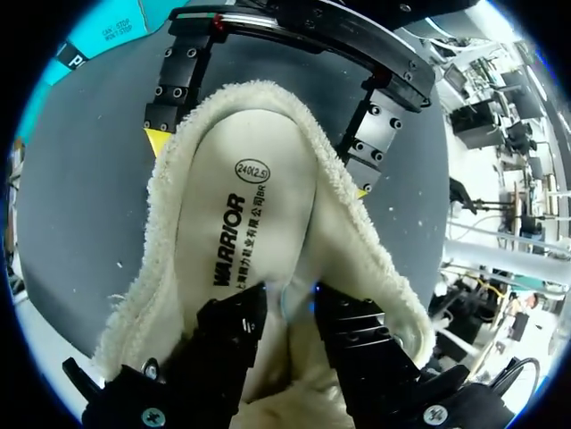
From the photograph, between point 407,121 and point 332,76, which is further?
point 407,121

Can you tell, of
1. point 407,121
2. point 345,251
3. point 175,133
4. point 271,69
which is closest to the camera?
point 175,133

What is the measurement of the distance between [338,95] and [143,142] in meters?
0.158

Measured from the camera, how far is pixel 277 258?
0.105m

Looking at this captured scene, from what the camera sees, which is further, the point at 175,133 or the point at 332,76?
the point at 332,76

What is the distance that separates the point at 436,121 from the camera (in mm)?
166

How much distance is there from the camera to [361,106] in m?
0.078

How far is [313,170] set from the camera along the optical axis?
9.8 centimetres

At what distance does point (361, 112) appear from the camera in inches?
3.04

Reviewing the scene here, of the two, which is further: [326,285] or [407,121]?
[407,121]

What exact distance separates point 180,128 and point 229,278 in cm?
8.2

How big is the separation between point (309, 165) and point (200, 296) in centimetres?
9.6

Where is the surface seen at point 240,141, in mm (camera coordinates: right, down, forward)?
(-25, -39, 85)

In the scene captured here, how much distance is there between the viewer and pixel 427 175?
6.23 inches

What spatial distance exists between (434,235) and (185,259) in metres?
0.228

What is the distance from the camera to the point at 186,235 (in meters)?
0.087

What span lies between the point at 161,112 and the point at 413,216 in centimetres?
20.5

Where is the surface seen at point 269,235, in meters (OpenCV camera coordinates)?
(-0.011, 0.008, 0.100)

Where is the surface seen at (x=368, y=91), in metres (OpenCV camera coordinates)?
(0.039, -0.064, 0.073)

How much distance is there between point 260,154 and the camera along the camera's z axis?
8.8 centimetres

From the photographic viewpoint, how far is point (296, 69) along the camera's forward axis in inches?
4.74

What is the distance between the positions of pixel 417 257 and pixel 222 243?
7.03 inches

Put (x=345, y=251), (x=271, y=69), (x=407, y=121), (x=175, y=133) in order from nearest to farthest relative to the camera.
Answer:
(x=175, y=133) → (x=345, y=251) → (x=271, y=69) → (x=407, y=121)
